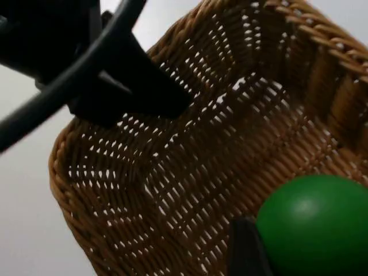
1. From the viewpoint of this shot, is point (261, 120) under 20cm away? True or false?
false
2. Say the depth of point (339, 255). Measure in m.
roughly 0.095m
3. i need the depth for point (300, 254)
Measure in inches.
roughly 3.9in
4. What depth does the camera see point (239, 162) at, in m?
roughly 0.321m
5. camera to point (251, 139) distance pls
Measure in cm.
roughly 32.6cm
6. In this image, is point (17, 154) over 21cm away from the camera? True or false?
true
